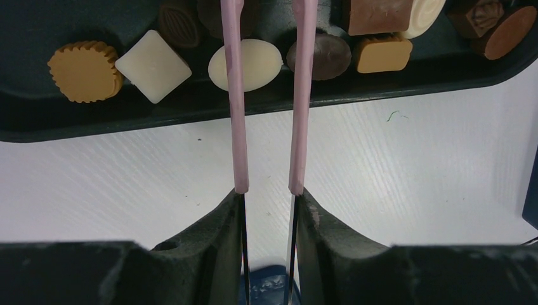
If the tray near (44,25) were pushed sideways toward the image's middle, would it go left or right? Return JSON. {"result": "right"}
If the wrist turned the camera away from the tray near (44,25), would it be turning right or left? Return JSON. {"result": "right"}
